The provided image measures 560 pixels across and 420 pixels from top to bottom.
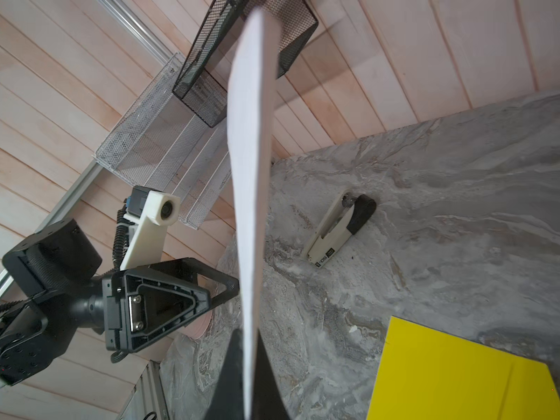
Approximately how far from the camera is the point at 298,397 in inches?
13.45

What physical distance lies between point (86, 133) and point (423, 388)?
32.22 inches

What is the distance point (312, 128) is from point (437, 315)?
1.605 ft

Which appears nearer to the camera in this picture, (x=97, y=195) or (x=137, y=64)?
(x=97, y=195)

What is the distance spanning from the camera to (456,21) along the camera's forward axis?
1.187 ft

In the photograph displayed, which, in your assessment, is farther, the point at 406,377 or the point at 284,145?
the point at 284,145

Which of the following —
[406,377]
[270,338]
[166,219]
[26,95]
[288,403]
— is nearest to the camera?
[166,219]

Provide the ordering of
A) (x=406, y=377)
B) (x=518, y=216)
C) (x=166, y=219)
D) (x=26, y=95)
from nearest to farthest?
1. (x=166, y=219)
2. (x=406, y=377)
3. (x=518, y=216)
4. (x=26, y=95)

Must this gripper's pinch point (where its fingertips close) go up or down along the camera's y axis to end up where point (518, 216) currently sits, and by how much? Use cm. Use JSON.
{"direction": "up", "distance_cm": 4.2}

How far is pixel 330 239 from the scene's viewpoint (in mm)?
432

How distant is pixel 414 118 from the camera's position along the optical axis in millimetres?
500

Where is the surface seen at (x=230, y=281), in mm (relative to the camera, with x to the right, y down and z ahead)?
(-54, 70, 242)

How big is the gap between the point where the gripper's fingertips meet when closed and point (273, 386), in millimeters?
31

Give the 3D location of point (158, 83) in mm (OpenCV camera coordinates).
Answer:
(-312, -303, 553)

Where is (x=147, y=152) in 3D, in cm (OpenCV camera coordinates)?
(-39.6, -16.1, 64.6)

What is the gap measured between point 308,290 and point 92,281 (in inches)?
12.98

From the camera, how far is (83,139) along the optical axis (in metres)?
0.56

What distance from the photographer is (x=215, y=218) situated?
2.585 feet

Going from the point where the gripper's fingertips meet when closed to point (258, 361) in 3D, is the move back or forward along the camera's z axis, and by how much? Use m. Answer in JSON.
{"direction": "back", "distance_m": 0.020}

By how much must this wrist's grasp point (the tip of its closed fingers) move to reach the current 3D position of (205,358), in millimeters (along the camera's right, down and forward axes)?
(-153, 264, 418)

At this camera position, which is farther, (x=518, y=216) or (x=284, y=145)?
(x=284, y=145)

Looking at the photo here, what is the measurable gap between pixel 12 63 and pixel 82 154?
242 mm

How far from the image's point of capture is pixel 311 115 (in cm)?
62.1

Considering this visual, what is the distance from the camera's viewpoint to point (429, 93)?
451mm

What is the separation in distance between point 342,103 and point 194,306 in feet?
1.68

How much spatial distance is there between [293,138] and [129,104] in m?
0.49

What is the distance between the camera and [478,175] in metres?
0.36
